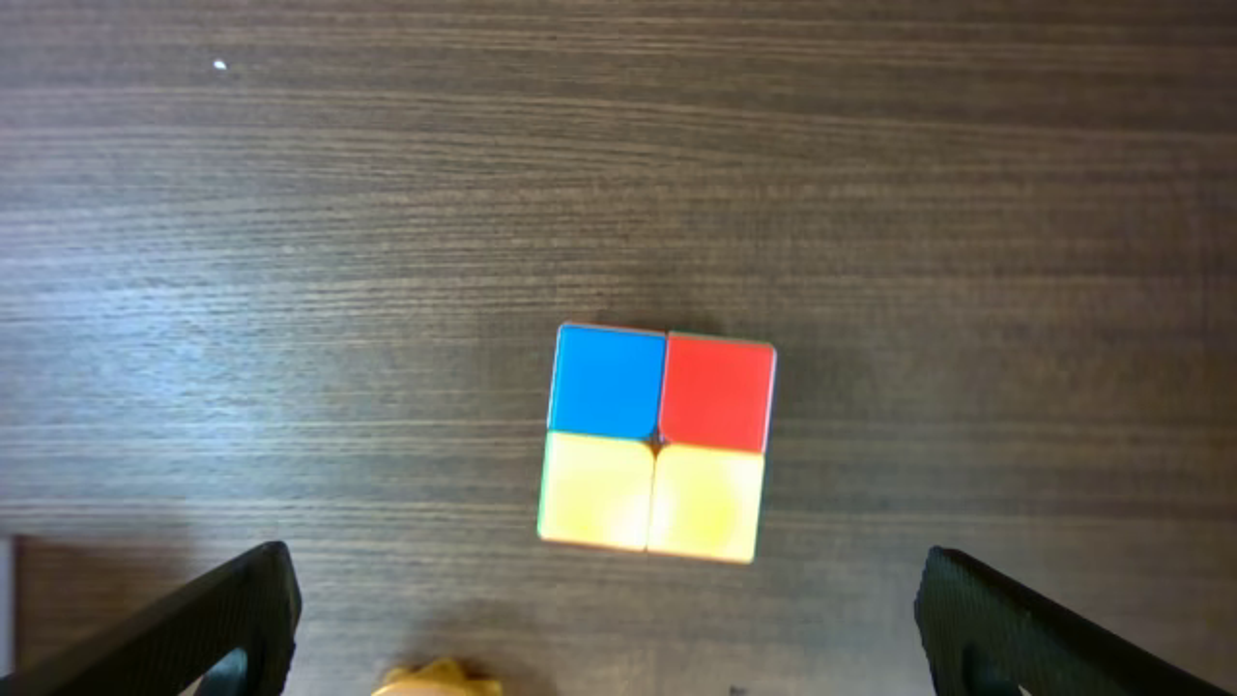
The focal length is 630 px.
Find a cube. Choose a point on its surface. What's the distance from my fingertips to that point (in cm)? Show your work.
Where the fingertips would meet: at (611, 576), depth ≈ 9.5 cm
Cube: at (706, 480), depth ≈ 14.5 cm
Forward = object depth − fingertip depth = 14.5 − 9.5 = 5.0 cm
Right of the fingertips ≈ 2.2 cm
Down from the fingertips ≈ -0.4 cm
Straight-line distance = √(forward² + right² + down²) = √(5.0² + 2.2² + (-0.4)²) = 5.5 cm
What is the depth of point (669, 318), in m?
0.196
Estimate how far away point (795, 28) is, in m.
0.197
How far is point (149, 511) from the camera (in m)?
0.198
